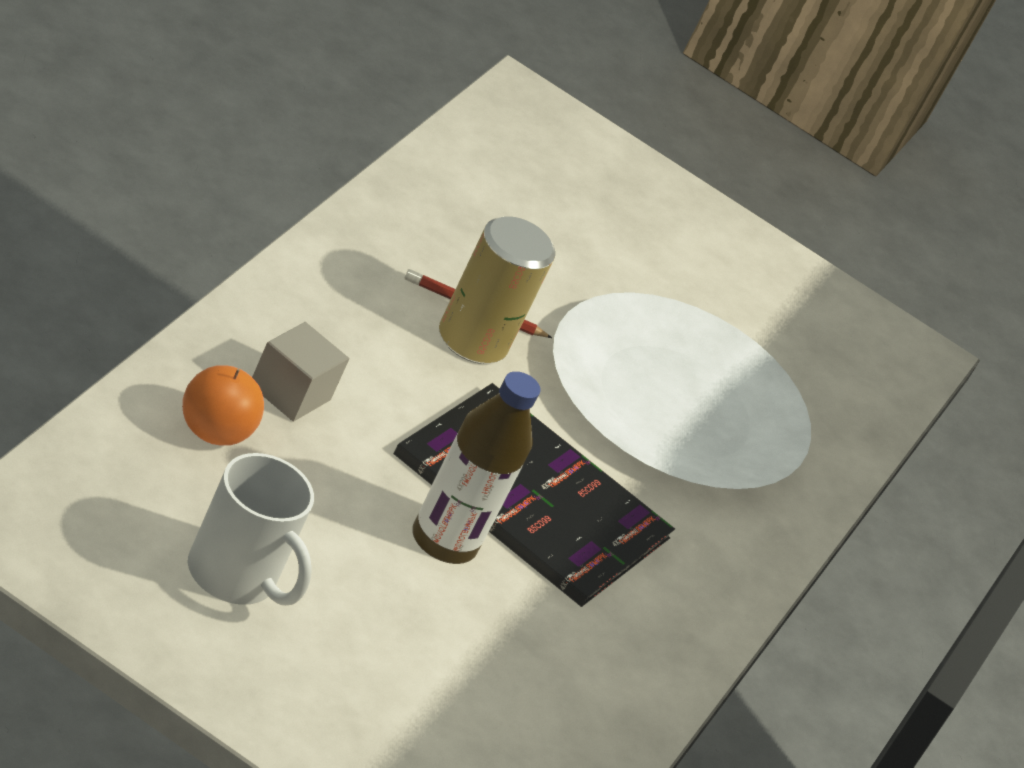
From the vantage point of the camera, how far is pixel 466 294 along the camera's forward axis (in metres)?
2.69

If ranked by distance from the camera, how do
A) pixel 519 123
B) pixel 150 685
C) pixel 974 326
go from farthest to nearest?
pixel 974 326 → pixel 519 123 → pixel 150 685

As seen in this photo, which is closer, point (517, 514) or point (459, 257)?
point (517, 514)

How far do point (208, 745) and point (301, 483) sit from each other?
22.3cm

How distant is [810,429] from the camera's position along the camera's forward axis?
2796 millimetres

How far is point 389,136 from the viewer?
4.03 metres

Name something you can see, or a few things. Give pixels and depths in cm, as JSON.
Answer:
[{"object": "book", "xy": [554, 507], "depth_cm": 259.9}, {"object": "mug", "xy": [254, 532], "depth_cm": 234.4}]

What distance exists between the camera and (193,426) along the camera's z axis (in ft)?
8.18

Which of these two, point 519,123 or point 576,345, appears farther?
point 519,123

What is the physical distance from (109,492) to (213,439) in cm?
10.5

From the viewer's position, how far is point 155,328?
3.57 meters

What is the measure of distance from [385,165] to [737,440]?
0.43 metres

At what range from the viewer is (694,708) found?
8.194 feet

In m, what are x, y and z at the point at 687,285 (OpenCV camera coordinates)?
(0.166, -0.093, 2.929)

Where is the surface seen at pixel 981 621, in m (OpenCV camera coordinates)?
(0.308, 0.156, 2.029)

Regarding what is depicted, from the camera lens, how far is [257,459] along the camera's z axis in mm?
2386

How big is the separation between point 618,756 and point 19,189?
1503 millimetres

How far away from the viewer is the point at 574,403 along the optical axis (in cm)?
269.7
